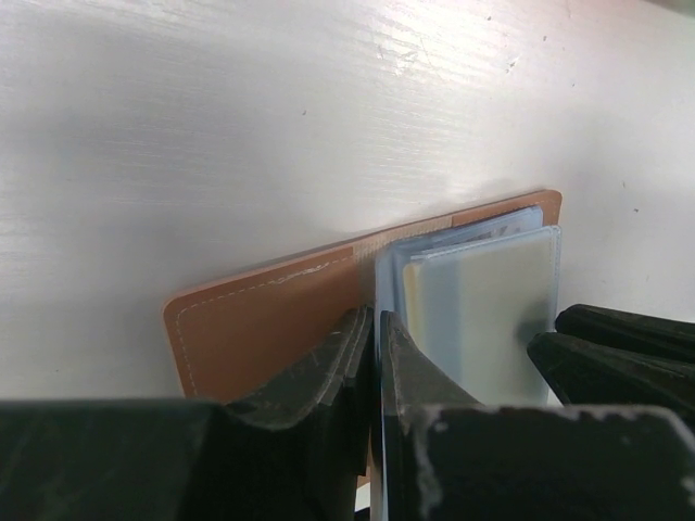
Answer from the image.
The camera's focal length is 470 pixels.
Depth to point column 161, row 304, please.
1. 3 centimetres
2. 13 centimetres
3. 6 centimetres
4. 29 centimetres
Answer: 2
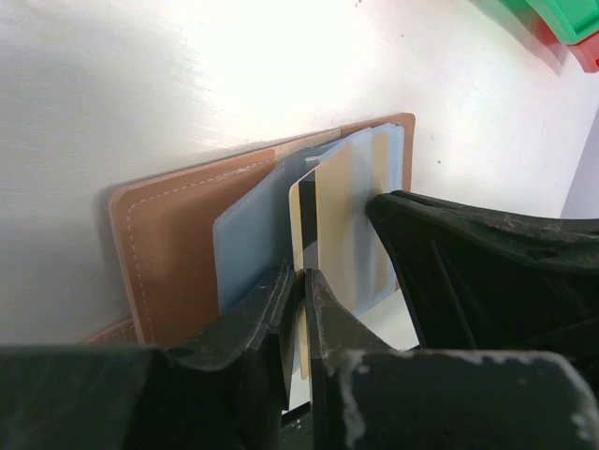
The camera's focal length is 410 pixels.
Depth to point column 91, row 126, please.
1. 10 centimetres
2. 5 centimetres
Answer: 1
